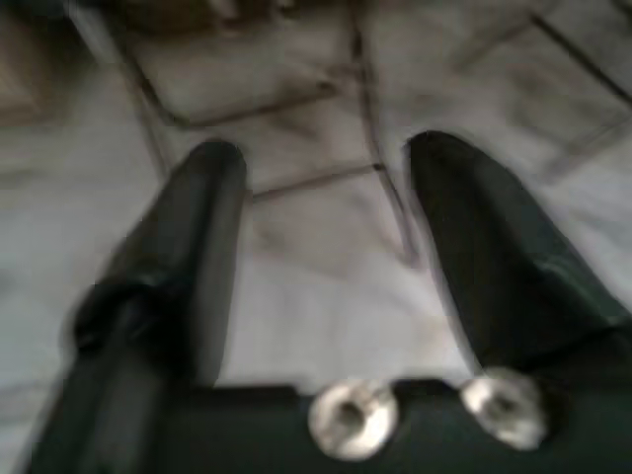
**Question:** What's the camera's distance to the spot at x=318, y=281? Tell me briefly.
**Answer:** Roughly 0.869 metres.

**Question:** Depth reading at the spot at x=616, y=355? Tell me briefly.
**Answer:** The depth is 0.060 metres.

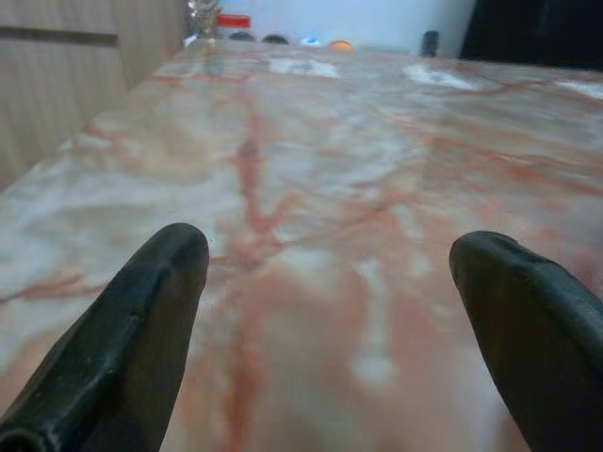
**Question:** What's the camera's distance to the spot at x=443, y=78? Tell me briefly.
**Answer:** Roughly 0.615 metres.

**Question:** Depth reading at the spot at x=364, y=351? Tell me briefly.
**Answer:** The depth is 0.149 metres.

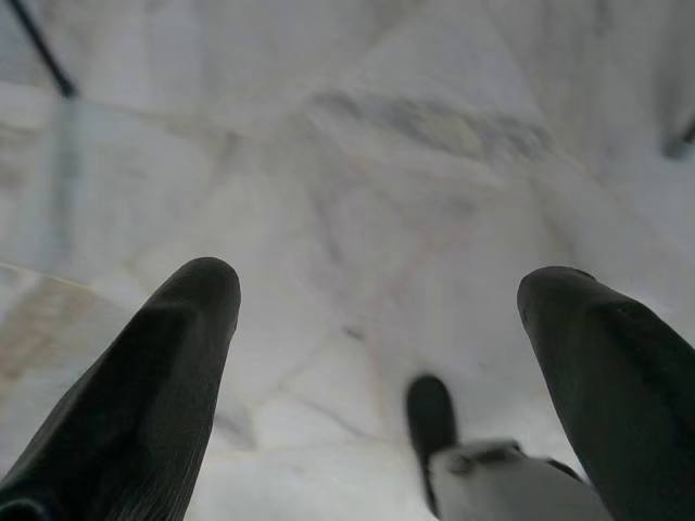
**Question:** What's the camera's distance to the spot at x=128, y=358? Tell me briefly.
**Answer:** Roughly 0.062 metres.

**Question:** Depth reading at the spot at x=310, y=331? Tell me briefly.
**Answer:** The depth is 0.664 metres.

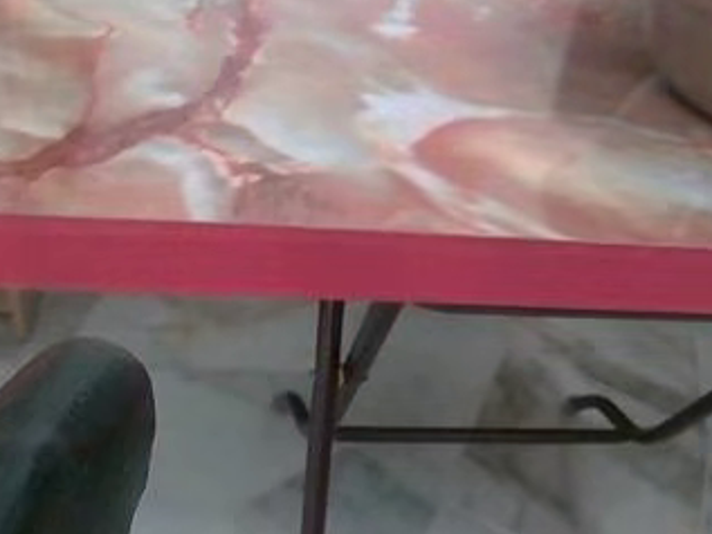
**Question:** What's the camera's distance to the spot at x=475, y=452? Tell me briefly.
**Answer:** Roughly 1.189 metres.

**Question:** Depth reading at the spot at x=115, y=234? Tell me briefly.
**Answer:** The depth is 0.195 metres.

